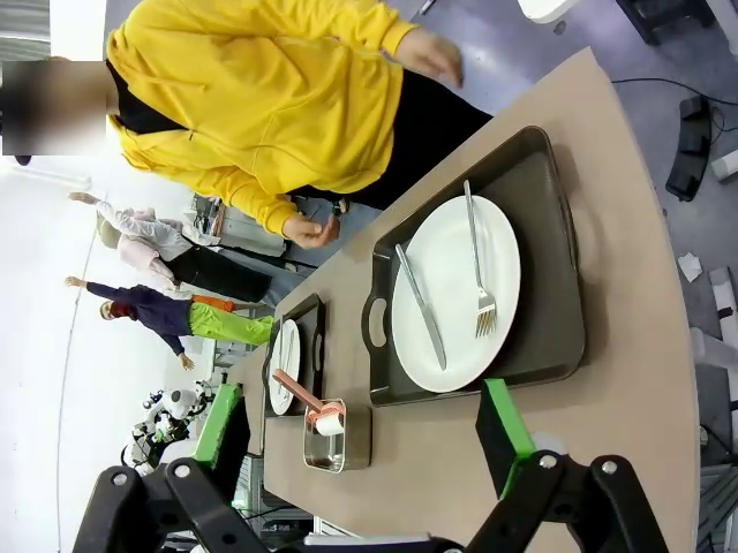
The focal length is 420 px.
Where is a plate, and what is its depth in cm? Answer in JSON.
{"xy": [439, 250], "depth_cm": 58.7}
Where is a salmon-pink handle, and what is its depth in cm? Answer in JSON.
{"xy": [280, 375], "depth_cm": 71.2}
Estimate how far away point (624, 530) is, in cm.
6.8
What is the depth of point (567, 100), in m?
0.422
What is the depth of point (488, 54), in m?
1.947
